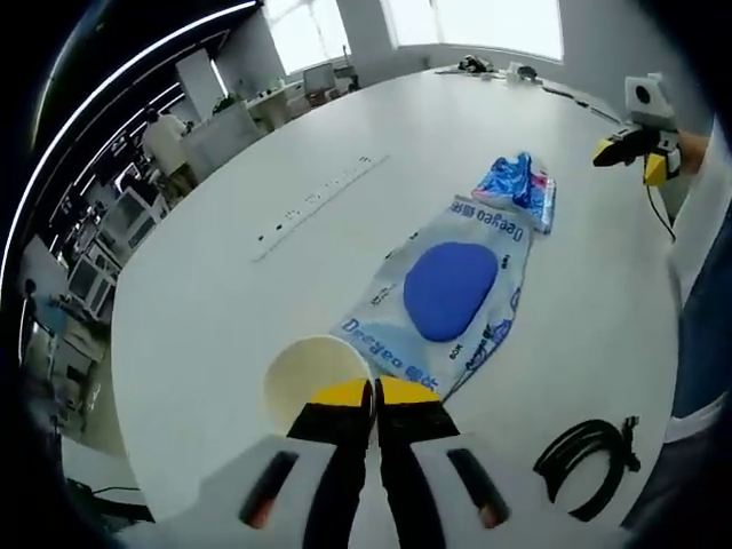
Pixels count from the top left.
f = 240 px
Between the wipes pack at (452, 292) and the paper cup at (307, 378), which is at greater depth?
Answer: The wipes pack
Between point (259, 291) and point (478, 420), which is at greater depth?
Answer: Point (259, 291)
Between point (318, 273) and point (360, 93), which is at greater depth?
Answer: Point (360, 93)
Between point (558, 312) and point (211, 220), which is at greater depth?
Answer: Point (211, 220)
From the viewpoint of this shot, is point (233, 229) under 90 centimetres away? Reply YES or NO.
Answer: YES
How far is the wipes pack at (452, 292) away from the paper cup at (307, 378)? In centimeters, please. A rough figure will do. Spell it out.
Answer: Fourteen centimetres
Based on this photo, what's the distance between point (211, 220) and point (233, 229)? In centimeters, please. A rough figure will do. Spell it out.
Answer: Twelve centimetres
